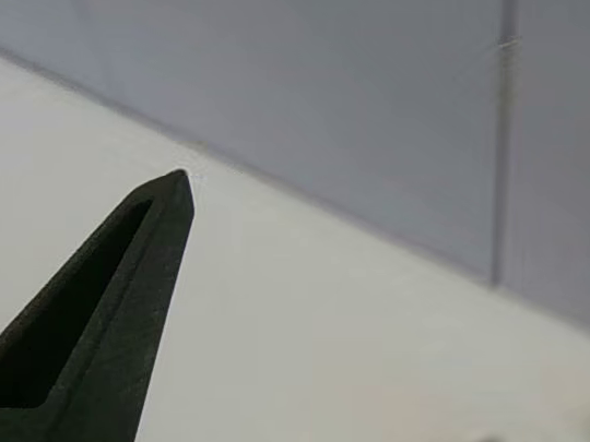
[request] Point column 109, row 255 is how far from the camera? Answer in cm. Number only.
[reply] 11.2
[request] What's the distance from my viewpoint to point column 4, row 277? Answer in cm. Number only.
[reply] 61.5
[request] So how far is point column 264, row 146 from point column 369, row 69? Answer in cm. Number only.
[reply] 17.5
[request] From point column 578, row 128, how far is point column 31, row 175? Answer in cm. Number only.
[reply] 53.0
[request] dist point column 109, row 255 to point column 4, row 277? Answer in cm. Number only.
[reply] 54.6
